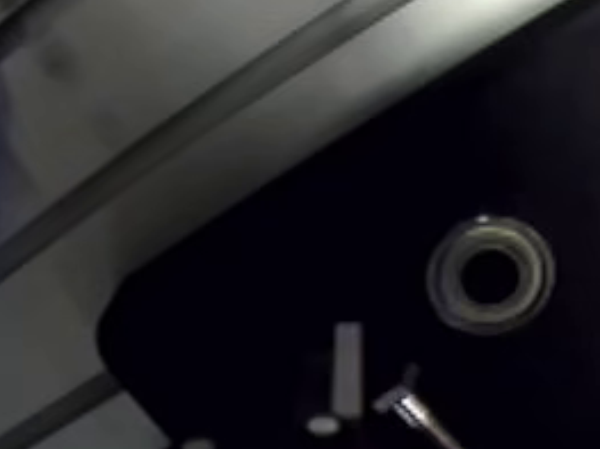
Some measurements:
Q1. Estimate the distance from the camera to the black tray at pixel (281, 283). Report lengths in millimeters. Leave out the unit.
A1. 242

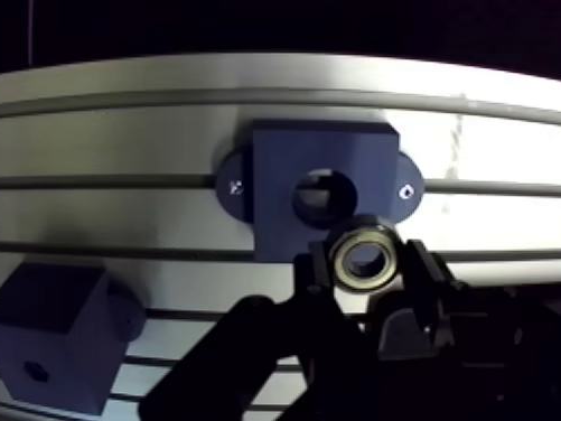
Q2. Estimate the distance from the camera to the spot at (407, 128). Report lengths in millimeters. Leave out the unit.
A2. 232

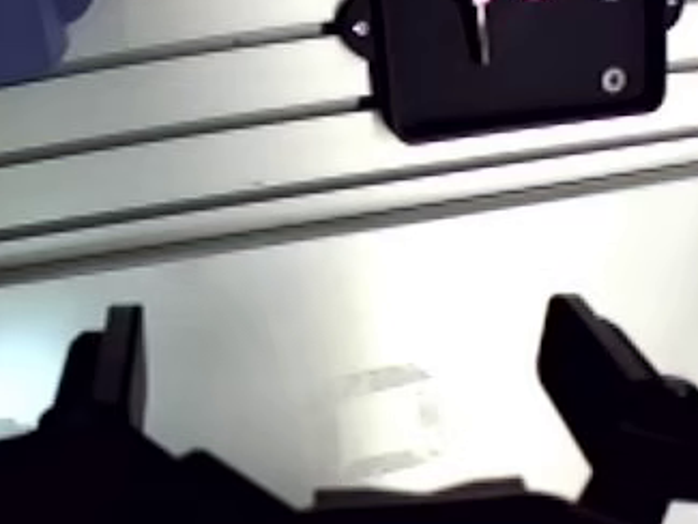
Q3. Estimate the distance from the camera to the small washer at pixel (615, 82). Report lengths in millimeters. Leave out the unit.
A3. 532

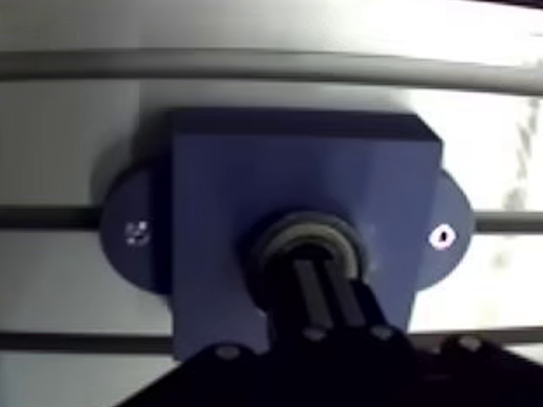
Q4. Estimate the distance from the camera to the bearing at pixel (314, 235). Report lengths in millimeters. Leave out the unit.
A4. 182

